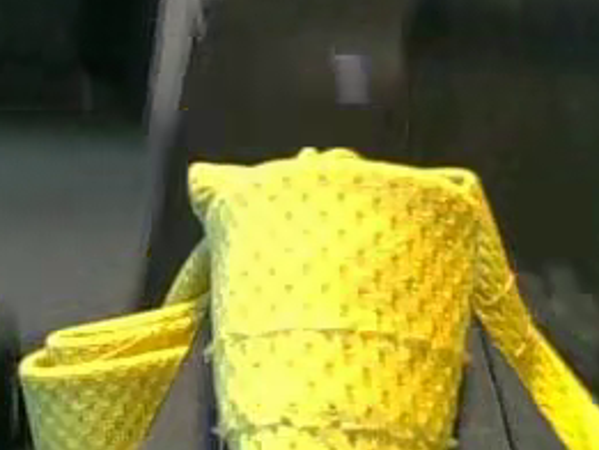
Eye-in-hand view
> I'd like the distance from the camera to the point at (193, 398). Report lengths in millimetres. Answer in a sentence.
The camera is separated from the point at (193, 398) by 78 millimetres.
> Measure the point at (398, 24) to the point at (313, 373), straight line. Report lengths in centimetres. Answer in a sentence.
The point at (313, 373) lies at a distance from the point at (398, 24) of about 36.1 centimetres.
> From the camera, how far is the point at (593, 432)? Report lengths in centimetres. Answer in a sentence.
Seen from the camera, the point at (593, 432) lies at a depth of 11.9 centimetres.
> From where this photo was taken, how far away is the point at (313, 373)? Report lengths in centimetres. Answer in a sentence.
The camera sees the point at (313, 373) at a depth of 7.1 centimetres.
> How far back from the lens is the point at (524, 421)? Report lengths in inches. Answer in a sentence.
The distance between the lens and the point at (524, 421) is 3.1 inches.
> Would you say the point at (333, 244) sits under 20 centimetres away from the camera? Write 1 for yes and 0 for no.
1
